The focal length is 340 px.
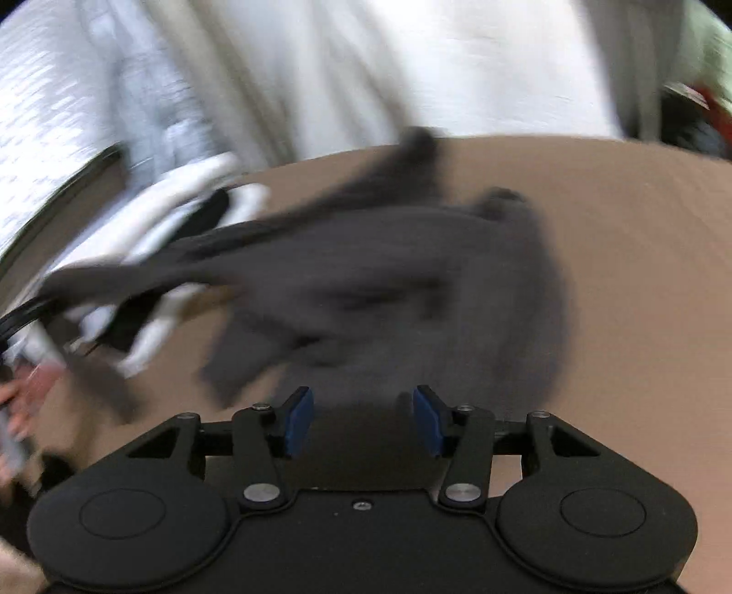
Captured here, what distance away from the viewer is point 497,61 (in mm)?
479

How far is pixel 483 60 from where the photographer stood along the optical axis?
48.7cm

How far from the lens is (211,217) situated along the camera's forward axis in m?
0.430

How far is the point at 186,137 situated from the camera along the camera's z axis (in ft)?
2.865

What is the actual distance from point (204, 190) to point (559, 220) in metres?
0.451

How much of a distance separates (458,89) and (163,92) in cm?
89.3

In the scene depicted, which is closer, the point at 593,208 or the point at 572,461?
the point at 572,461

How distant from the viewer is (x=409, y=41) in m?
0.494

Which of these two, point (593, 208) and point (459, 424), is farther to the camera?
point (593, 208)

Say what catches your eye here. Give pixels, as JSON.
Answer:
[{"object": "dark grey garment", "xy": [389, 292]}]

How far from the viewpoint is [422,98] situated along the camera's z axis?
56.7 centimetres

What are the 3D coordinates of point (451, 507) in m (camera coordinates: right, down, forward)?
(0.017, 0.034, 0.055)

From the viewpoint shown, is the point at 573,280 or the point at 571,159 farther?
the point at 571,159

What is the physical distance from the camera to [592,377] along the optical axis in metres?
0.164

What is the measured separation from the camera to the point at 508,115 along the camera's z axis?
1.774ft

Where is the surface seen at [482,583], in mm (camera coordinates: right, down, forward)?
(18, 37, 37)

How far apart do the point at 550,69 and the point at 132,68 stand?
1161mm

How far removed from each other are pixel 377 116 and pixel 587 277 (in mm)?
641
